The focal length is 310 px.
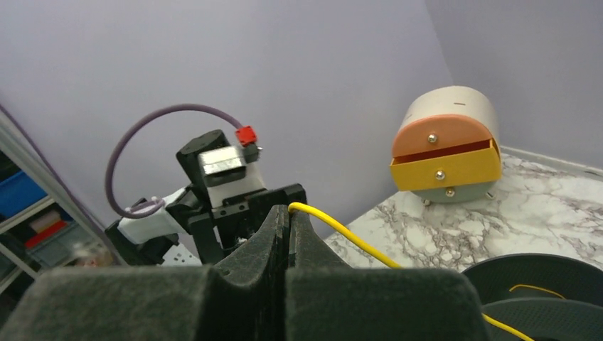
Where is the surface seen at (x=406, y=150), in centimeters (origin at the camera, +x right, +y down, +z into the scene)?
(24.4, -5.1, 73.0)

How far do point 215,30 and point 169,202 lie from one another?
44.3cm

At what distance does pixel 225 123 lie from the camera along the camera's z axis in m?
0.776

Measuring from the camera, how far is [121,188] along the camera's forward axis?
753mm

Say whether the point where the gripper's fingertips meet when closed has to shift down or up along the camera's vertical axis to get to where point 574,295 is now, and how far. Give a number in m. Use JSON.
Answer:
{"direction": "down", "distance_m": 0.128}

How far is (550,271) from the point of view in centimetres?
37.3

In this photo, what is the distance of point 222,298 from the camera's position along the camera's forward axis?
0.134 ft

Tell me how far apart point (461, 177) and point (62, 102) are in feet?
2.914

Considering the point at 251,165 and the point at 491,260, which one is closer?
the point at 251,165

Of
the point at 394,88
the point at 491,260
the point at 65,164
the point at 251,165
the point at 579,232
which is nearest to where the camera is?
the point at 251,165

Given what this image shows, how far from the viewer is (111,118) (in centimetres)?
70.6

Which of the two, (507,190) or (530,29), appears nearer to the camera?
(530,29)

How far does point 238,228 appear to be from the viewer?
323mm

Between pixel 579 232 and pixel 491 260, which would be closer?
pixel 491 260

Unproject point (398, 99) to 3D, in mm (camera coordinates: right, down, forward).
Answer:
(277, -211, 894)

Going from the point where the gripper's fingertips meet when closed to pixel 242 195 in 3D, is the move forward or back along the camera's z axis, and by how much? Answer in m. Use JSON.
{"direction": "forward", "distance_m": 0.172}

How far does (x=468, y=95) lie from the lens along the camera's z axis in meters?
0.708

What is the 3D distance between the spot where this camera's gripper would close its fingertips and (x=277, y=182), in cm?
72.1

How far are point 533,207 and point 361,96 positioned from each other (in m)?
0.484

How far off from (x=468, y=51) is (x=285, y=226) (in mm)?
879

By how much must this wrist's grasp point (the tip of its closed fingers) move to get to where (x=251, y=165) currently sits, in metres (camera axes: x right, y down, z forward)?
(-0.047, -0.025, 0.163)

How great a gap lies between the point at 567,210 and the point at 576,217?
0.072 feet

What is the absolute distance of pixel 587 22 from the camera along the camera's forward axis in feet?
1.731

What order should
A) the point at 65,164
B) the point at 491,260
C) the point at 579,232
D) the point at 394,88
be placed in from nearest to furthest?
the point at 491,260 → the point at 579,232 → the point at 65,164 → the point at 394,88

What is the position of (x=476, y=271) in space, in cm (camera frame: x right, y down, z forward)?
(22.7, 13.1, 40.3)

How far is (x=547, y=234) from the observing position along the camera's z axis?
1.947 feet

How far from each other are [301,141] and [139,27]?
46.1cm
